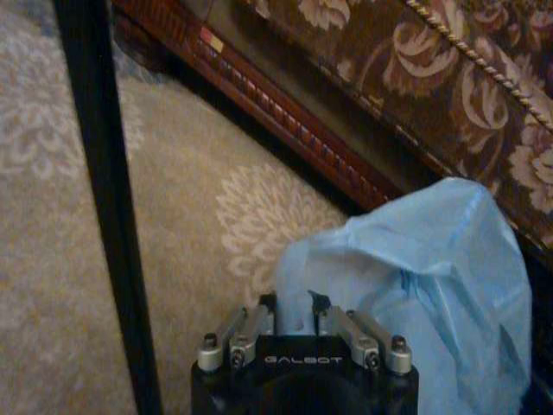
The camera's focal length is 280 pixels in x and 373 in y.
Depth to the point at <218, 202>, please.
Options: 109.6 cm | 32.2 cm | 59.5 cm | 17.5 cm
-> 59.5 cm
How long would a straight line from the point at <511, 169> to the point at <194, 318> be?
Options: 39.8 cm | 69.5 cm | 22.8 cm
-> 69.5 cm
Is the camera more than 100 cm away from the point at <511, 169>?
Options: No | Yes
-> No
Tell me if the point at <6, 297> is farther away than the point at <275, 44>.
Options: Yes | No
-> No
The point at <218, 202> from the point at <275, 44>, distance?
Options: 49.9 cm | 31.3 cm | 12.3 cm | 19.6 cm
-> 31.3 cm
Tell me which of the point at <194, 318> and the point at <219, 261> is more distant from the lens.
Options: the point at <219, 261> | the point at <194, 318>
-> the point at <219, 261>
